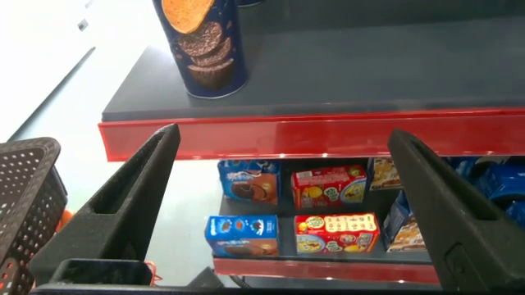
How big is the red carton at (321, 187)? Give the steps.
Actual size ≈ 14.9 cm
Opposite edges: (293, 190), (365, 183)
Size in the image = sqrt((365 - 293)^2 + (190 - 183)^2) = 72 px
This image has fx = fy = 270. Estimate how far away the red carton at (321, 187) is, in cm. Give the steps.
Depth = focal length * actual size / size in the image = 270 * 14.9 / 72 = 55.9 cm
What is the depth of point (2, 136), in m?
1.607
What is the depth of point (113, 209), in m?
0.084
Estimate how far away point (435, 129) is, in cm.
22.4
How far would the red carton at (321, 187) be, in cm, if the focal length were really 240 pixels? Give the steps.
Depth = focal length * actual size / size in the image = 240 * 14.9 / 72 = 49.7 cm
